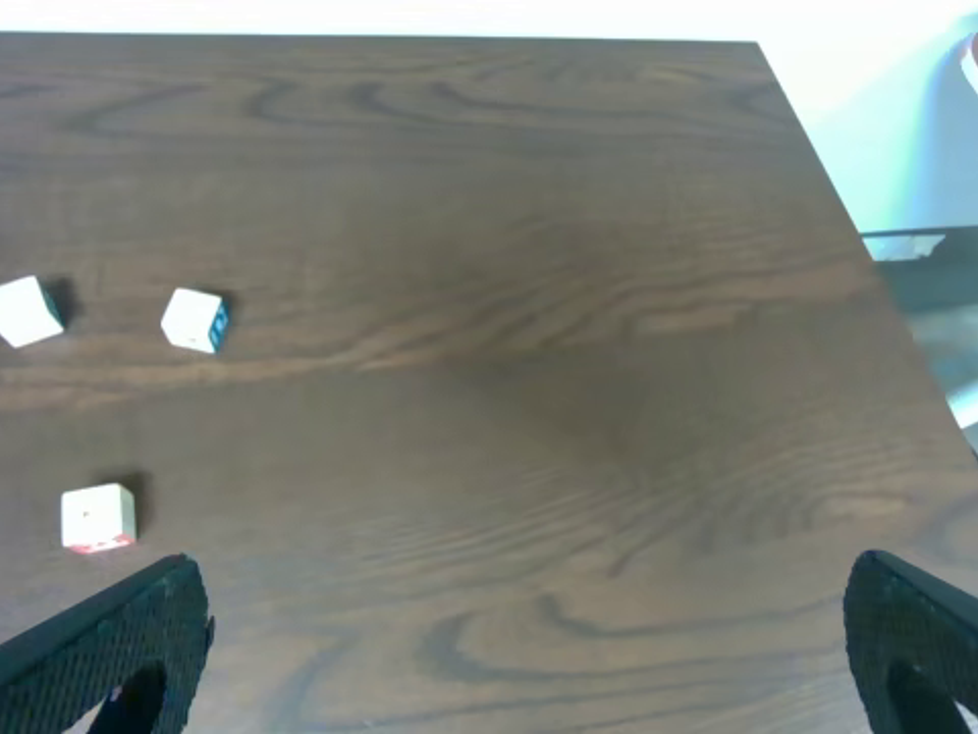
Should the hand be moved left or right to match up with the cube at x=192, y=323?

left

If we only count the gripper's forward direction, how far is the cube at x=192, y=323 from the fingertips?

about 33.8 cm

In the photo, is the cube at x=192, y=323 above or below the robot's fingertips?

above

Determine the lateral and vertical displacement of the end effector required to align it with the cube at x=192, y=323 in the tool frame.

left: 21.8 cm and down: 8.7 cm

